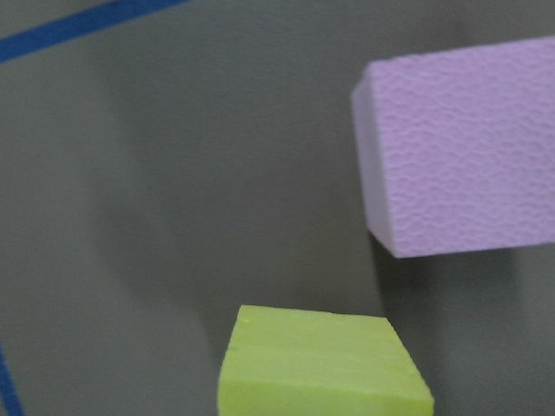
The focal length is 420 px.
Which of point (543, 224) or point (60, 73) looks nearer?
point (543, 224)

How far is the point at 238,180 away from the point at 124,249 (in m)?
0.066

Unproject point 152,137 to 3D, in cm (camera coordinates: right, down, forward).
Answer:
(-5.9, -3.3, 19.7)

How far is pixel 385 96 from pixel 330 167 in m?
0.068

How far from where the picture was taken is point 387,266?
0.647 ft

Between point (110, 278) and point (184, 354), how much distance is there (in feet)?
0.173

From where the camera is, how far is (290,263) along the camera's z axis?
200 millimetres

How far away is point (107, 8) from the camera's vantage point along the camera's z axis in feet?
0.625

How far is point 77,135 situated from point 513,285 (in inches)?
8.51

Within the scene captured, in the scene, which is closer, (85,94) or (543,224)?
(543,224)

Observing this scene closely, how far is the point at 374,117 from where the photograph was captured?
0.133 metres

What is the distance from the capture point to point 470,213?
13.0 centimetres

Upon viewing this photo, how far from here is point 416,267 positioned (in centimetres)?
19.6

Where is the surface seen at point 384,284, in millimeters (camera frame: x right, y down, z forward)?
(50, 36, 198)

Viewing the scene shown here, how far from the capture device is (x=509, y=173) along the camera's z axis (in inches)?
5.04

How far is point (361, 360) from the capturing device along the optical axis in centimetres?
12.9

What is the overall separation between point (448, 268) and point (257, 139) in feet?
0.350

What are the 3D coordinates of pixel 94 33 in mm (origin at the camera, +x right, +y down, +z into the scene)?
(-84, -80, 193)

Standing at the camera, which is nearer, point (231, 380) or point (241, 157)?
point (231, 380)

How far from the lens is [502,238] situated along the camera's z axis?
13.0 cm

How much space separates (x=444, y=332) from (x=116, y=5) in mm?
215
